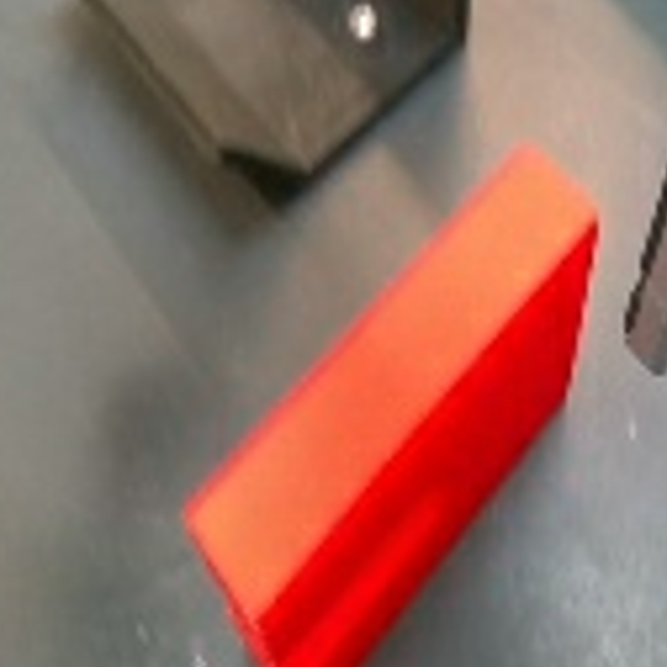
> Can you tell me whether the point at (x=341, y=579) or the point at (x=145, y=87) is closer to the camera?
the point at (x=341, y=579)
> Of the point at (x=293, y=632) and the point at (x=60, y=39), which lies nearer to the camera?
the point at (x=293, y=632)
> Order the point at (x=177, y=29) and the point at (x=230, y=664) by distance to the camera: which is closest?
the point at (x=230, y=664)
